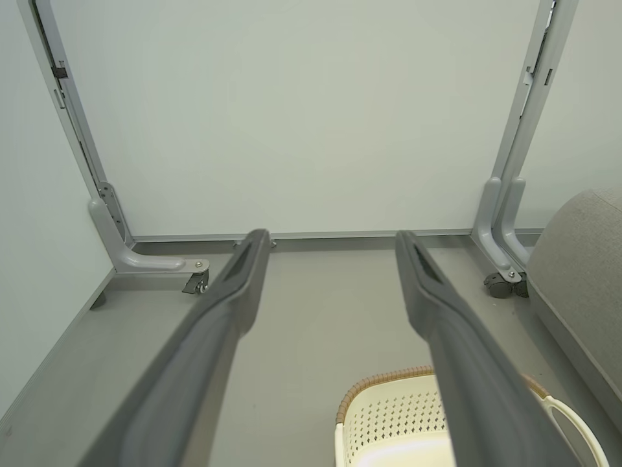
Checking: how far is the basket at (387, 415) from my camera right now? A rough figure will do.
Estimated at 48 centimetres.
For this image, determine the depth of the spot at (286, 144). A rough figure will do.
73 centimetres, roughly.
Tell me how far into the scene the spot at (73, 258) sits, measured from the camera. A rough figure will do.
About 62 centimetres from the camera.
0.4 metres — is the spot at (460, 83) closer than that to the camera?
no
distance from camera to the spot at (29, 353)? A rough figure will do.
Roughly 52 centimetres from the viewpoint.
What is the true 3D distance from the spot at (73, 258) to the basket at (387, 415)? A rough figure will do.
Estimated: 63 centimetres.
